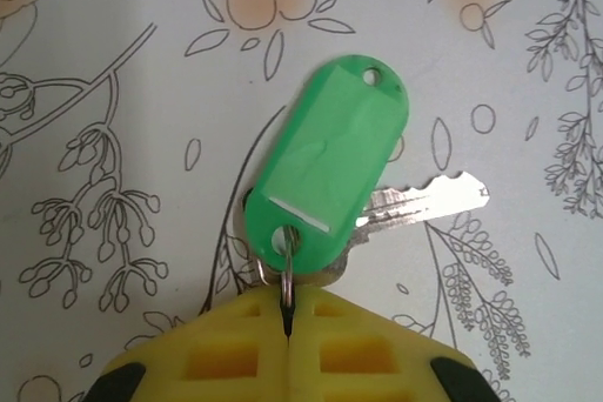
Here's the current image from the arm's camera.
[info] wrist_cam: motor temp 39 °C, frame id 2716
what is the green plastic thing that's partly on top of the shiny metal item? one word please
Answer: tag
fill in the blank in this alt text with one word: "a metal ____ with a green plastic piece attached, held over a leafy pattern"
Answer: key
how far away is the green key at pixel (328,172) from the object at pixel (434,198)
Answer in a sentence.
Answer: Going straight from the object at pixel (434,198) to the green key at pixel (328,172) covers 2.5 cm.
Looking at this photo, what's the depth of the object at pixel (434,198)? Answer in a sentence.
Answer: The z-distance from the camera to the object at pixel (434,198) is 10.0 cm.
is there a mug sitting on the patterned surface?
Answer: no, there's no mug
The green key at pixel (328,172): how wide? Answer in a sentence.
Answer: The span of the green key at pixel (328,172) from edge to edge is 2.3 cm.
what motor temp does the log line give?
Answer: the log gives a motor temp of 39 °c.
